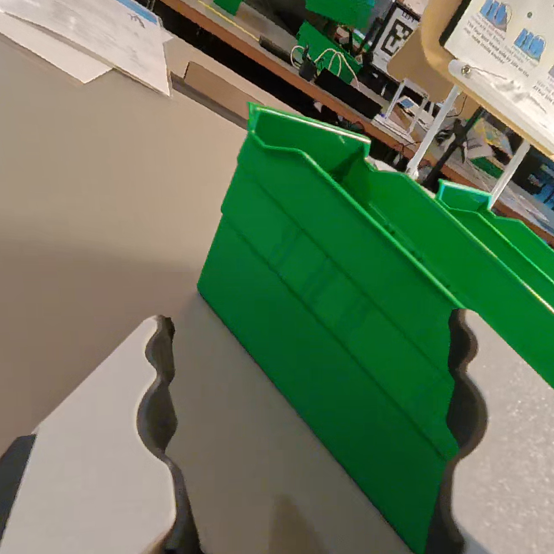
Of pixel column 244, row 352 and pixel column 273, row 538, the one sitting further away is pixel column 244, row 352.
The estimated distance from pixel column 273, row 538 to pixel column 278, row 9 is 247.1 centimeters.
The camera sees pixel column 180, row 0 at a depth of 162.5 centimeters.
